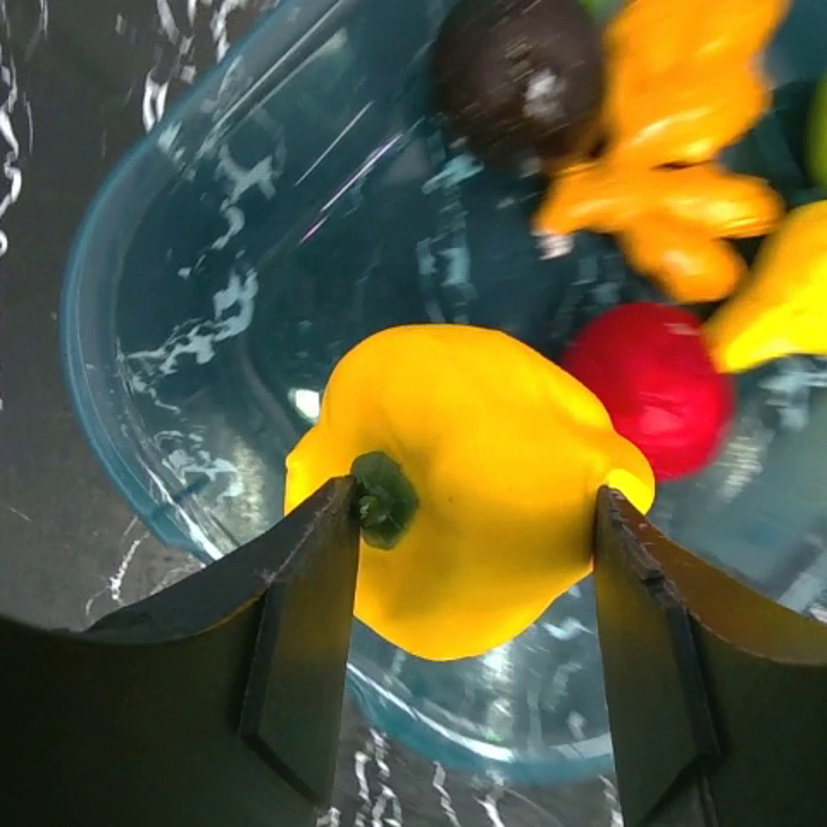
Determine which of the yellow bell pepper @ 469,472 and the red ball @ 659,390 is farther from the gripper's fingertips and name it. The red ball.
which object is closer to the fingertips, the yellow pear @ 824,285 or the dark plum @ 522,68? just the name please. The dark plum.
